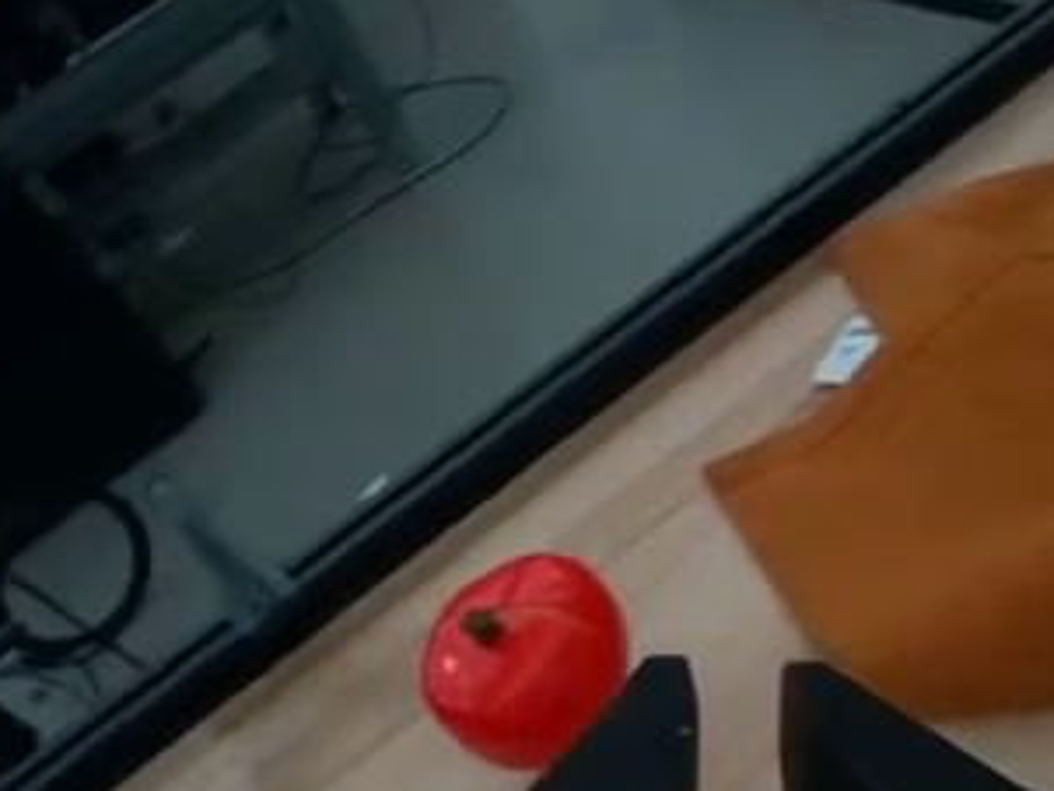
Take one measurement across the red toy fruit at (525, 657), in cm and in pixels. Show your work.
Actual size ≈ 5.5 cm
Endpoints: (451, 731), (600, 583)
Apparent size = √((600 - 451)² + (731 - 583)²) = 210 px
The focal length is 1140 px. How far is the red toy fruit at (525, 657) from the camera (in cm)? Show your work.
Depth = focal length · actual size / apparent size = 1140 · 5.5 / 210 = 29.9 cm
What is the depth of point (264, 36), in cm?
286.3
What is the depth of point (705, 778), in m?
0.308
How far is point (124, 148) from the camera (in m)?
2.906
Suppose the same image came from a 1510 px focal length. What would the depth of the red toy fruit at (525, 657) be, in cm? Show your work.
Depth = focal length · actual size / apparent size = 1510 · 5.5 / 210 = 39.5 cm
